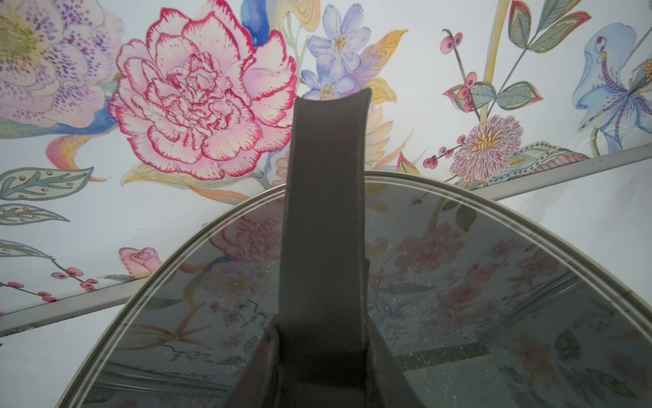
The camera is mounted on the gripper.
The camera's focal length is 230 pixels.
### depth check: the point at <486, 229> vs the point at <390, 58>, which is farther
the point at <390, 58>

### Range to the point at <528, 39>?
about 20.8 cm

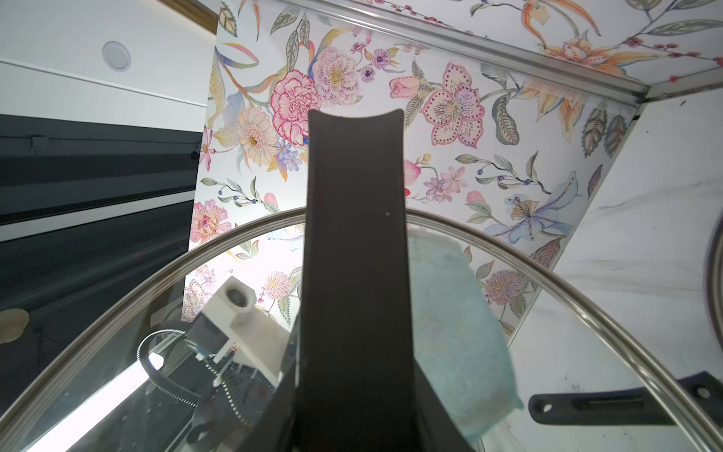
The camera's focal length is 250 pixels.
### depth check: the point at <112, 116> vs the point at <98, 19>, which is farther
the point at <112, 116>

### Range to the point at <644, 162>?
about 40.3 cm

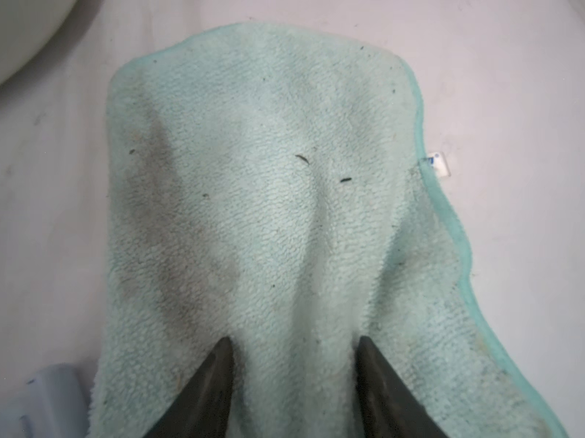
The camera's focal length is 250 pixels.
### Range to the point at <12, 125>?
about 12.4 cm

